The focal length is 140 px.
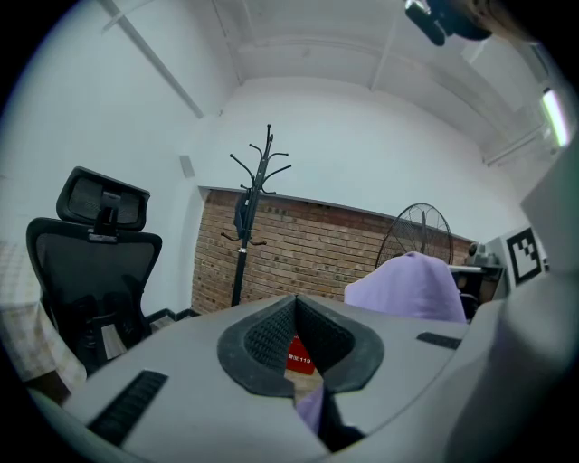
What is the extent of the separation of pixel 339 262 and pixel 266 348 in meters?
1.122

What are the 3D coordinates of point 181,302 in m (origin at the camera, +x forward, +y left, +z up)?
(1.075, 1.123, -0.748)

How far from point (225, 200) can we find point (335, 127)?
1251mm

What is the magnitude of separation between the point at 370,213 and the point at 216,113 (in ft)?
6.344

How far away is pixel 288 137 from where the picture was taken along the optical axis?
3.579ft

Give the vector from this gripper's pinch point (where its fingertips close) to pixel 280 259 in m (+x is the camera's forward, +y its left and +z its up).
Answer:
(1.027, 0.095, -0.197)

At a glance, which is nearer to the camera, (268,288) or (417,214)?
(417,214)

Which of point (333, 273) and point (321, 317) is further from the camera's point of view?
point (333, 273)

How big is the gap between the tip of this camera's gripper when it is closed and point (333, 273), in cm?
107.6

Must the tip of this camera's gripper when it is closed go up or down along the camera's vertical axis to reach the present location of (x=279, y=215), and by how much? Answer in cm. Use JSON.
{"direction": "up", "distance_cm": 17.6}

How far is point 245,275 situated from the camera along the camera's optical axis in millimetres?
1154

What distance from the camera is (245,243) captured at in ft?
2.474

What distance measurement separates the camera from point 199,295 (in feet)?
3.890

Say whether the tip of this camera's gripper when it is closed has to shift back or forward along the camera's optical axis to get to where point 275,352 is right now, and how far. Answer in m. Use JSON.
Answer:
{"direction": "back", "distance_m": 0.039}

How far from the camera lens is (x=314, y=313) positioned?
80 mm

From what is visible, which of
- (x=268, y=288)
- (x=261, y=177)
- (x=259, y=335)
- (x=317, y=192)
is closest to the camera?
(x=259, y=335)

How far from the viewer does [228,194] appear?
1252mm

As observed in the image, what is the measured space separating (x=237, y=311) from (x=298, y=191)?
1.025 meters

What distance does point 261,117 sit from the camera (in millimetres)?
1146

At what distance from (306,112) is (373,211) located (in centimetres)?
114.0

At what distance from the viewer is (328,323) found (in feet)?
0.215

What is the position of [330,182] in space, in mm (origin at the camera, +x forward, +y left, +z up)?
(1014, -309, 373)

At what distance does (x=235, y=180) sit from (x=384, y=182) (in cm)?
125.3

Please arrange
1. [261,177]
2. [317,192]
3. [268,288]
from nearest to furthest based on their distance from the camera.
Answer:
[261,177] < [317,192] < [268,288]

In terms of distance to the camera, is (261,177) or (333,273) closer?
(261,177)

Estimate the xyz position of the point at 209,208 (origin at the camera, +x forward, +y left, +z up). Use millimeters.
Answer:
(1263, 834, 217)

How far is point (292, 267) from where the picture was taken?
3.676 ft
